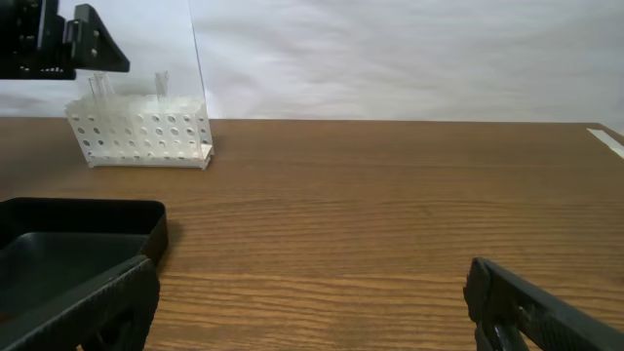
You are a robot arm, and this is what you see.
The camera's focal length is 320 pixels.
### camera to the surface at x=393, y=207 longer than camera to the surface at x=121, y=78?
no

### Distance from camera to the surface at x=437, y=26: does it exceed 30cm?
yes

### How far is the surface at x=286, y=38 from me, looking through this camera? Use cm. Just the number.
54.8

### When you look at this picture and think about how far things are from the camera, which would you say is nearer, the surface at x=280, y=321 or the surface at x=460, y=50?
surface at x=280, y=321

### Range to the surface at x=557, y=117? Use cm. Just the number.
61.4

